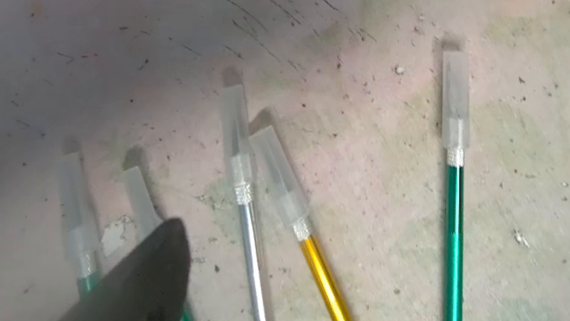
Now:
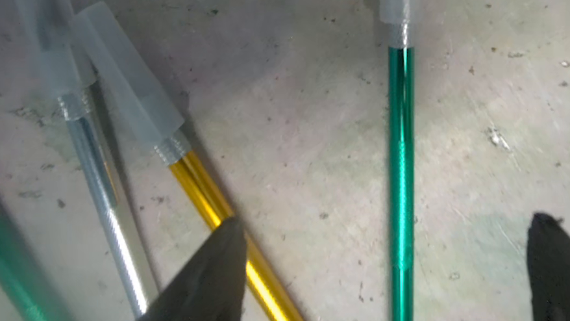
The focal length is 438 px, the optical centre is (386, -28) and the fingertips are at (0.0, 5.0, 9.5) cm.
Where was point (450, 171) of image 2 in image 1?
[487, 261]
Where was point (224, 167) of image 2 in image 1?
[331, 248]
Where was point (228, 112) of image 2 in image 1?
[336, 206]
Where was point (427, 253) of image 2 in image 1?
out of view
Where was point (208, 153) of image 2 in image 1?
[320, 236]
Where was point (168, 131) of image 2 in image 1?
[302, 217]
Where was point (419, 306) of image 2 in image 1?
out of view
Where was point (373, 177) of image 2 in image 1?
[433, 262]
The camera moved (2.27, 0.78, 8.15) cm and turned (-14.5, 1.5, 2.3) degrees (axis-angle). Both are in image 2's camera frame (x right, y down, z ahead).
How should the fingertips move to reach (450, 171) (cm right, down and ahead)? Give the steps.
Match in image 1: (487, 261)
Lens distortion: small, but non-square pixels can throw off triangulation
Depth ≈ 13.7 cm
Right of the camera ≈ 2.0 cm
Down from the camera ≈ 5.8 cm
Offset = (right, down, depth) - fingertips = (2.0, 5.8, 13.7) - (0.0, 5.0, 9.5) = (2.0, 0.8, 4.2) cm
Is that point where the fingertips would close? no
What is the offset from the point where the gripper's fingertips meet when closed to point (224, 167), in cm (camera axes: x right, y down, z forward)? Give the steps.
Match in image 1: (331, 248)
Lens distortion: small
Without the rotation = (331, 248) rotated by (14.5, -1.5, -2.3) degrees = (334, 114)
Disparity in x = 334 - 224 = 110 px
Pixels from centre = 334 - 386 = -52 px
Depth = (focal length · move right - pixels from centre · move ahead) / disparity = (438 · 2.27 - (-52) · 8.15) / 110 = (994.26 - (-423.8)) / 110 = 1418.06 / 110 = 12.9 cm
Right of the camera ≈ -4.7 cm
Down from the camera ≈ 5.3 cm
Offset = (right, down, depth) - fingertips = (-4.7, 5.3, 12.9) - (0.0, 5.0, 9.5) = (-4.7, 0.3, 3.4) cm
Is that point where the fingertips would close? no
